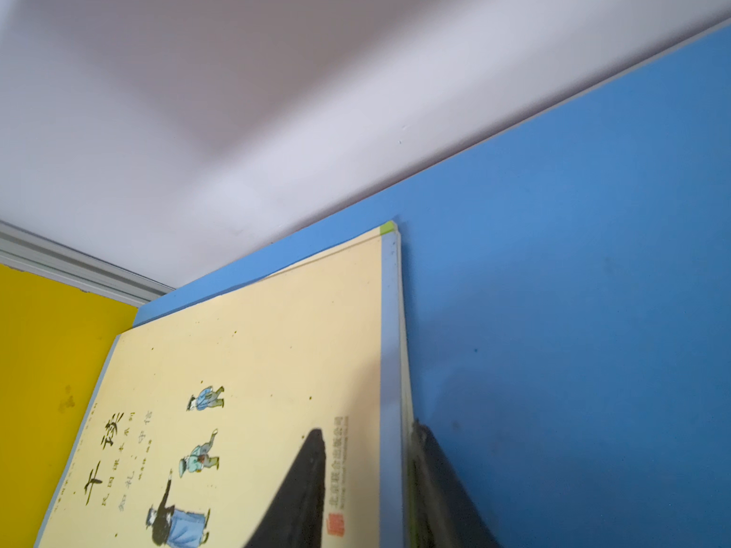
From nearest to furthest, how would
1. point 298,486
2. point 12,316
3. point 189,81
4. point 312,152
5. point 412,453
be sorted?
point 298,486
point 412,453
point 12,316
point 189,81
point 312,152

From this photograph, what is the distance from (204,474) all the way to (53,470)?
0.162m

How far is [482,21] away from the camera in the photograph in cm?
24.5

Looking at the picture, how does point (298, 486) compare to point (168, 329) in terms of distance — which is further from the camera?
point (168, 329)

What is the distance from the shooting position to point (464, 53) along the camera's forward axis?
0.867 ft

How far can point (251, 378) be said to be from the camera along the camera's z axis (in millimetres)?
148

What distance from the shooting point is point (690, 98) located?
0.091 meters

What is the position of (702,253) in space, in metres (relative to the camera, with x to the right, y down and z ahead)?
(0.082, -0.005, 0.078)

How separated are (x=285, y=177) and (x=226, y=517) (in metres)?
0.326

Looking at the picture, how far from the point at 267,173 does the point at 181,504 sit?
31.6cm

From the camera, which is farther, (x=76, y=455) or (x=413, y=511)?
(x=76, y=455)

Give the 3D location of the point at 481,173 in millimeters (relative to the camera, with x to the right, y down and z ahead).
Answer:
(45, -36, 123)

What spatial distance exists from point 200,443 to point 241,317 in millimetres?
58

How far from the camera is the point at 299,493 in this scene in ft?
0.232

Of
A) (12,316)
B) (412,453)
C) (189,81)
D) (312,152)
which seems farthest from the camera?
(312,152)

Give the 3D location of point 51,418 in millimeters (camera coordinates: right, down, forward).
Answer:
(-214, 92, 219)

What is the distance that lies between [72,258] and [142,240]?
12.9cm

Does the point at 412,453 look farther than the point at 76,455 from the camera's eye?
No

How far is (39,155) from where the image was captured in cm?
35.5

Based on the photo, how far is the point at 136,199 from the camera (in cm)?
41.4

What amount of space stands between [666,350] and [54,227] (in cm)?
65.5

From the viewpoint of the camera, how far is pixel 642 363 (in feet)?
0.253

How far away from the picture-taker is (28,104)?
0.305 m
